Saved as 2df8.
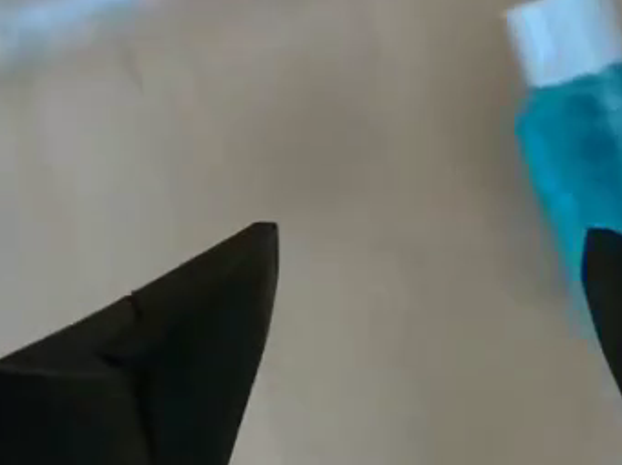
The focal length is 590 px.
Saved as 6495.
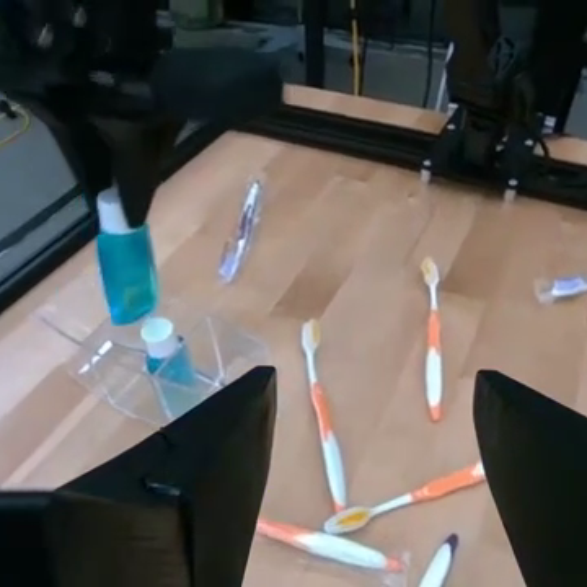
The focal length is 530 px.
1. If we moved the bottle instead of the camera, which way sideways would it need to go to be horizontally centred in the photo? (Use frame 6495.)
right
